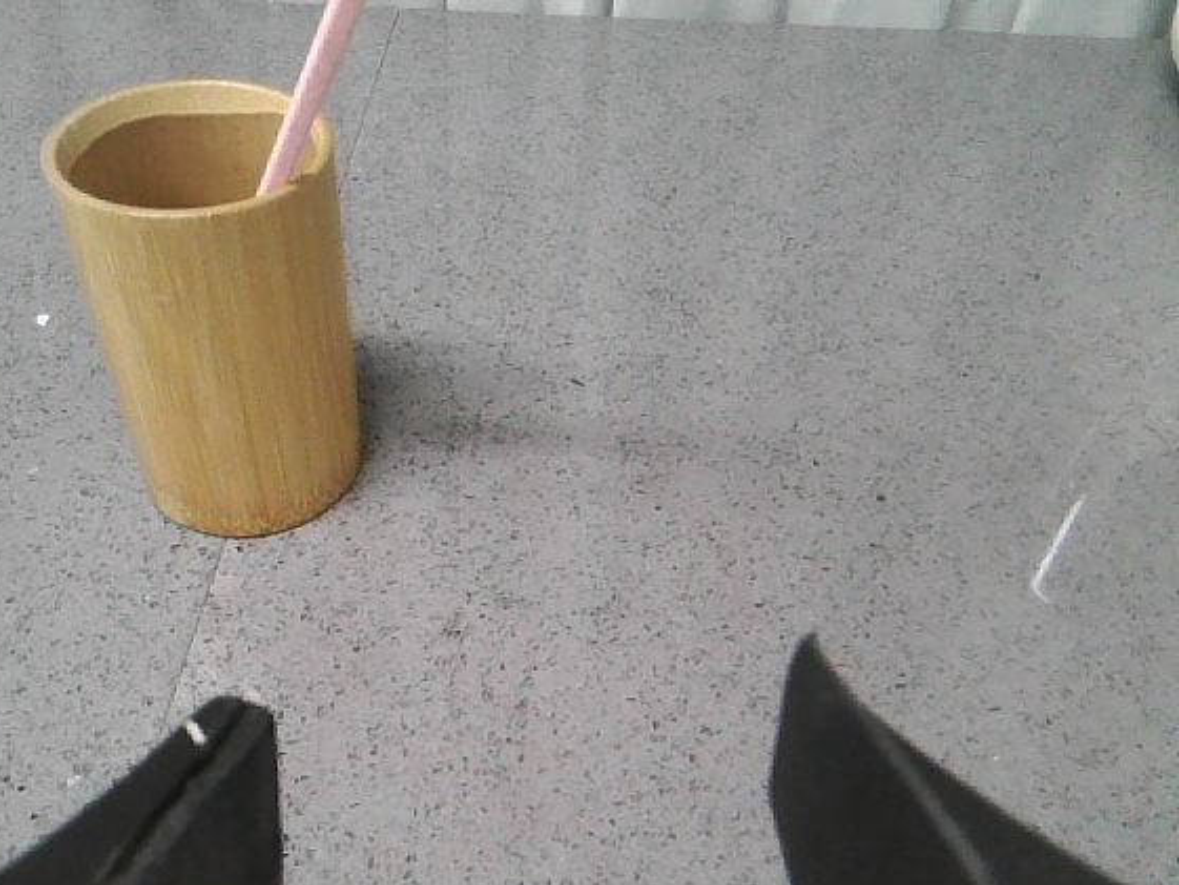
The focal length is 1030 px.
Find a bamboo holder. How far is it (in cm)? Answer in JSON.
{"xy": [215, 284], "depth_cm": 29.2}
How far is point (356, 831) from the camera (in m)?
0.297
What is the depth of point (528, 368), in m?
0.438
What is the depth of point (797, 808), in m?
0.106
